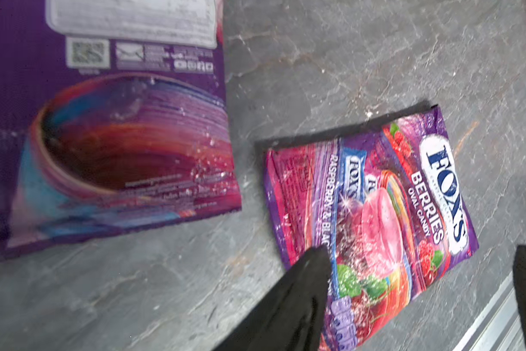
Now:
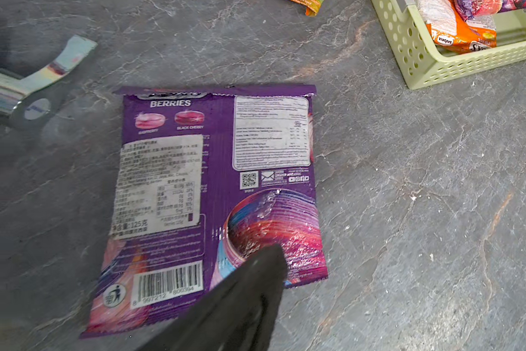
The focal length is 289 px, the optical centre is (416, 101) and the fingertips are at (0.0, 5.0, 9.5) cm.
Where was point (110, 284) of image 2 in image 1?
out of view
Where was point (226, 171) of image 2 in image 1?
[32, 28]
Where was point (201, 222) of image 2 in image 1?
out of view
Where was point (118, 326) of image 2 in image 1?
out of view
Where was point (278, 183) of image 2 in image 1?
[152, 67]
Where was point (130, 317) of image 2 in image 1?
out of view
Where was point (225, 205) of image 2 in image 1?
[33, 90]
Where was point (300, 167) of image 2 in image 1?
[198, 48]
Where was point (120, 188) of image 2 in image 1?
out of view
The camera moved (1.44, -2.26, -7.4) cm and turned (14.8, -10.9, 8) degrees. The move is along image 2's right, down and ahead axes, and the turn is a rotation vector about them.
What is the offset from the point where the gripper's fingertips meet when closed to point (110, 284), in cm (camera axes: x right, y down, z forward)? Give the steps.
In image 1: out of view, so can't triangulate
Depth by eye ≈ 17.7 cm
Right of the camera ≈ -18.8 cm
Down from the camera ≈ 10.6 cm
Offset = (right, down, depth) - fingertips = (-18.8, 10.6, 17.7) - (0.0, 5.0, 9.5) = (-18.8, 5.6, 8.2) cm
Between the fingers? no
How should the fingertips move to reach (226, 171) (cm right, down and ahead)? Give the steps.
In image 1: (32, 28)
Lens distortion: small
Without the rotation = (32, 28) rotated by (-14.8, 10.9, -8) degrees = (156, 150)
Disparity in x = 156 - 226 = -70 px
Pixels from centre = 156 - 416 = -260 px
Depth = (focal length · move right - pixels from centre · move ahead) / disparity = (289 · 1.44 - (-260) · (-7.4)) / (-70) = (416.16 - 1924) / (-70) = -1507.84 / (-70) = 21.5 cm
Right of the camera ≈ -14.2 cm
Down from the camera ≈ 4.9 cm
Offset = (right, down, depth) - fingertips = (-14.2, 4.9, 21.5) - (0.0, 5.0, 9.5) = (-14.2, -0.1, 12.0) cm
Between the fingers? no
